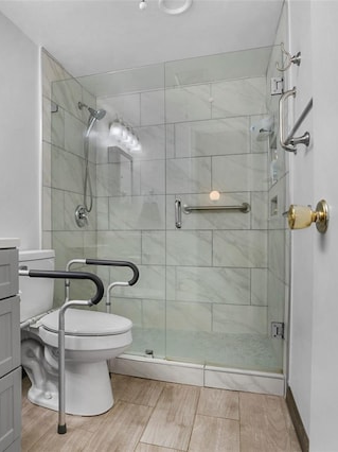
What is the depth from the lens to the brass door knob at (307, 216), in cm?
57.7
